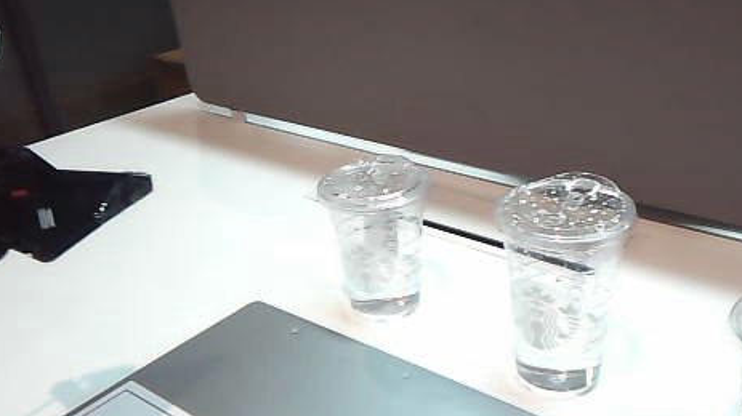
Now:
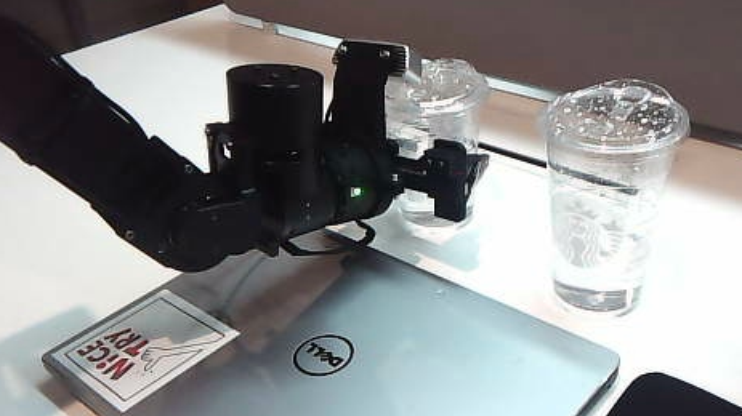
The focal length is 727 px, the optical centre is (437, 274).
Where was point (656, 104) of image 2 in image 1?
[605, 195]
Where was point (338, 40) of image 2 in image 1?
[307, 129]
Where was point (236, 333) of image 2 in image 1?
out of view
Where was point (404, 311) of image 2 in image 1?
[371, 396]
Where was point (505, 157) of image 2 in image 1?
[469, 240]
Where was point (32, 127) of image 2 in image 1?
moved
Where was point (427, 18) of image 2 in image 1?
[389, 108]
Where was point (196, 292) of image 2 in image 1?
[161, 382]
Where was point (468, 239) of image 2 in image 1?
[433, 321]
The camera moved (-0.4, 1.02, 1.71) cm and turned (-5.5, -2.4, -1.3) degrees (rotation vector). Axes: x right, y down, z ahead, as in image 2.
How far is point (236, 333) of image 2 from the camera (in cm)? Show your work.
Match in image 1: out of view, so can't triangulate
Depth by eye ≈ 51.0 cm
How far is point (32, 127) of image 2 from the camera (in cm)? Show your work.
Match in image 1: it moved, so can't triangulate
Depth by eye ≈ 36.9 cm
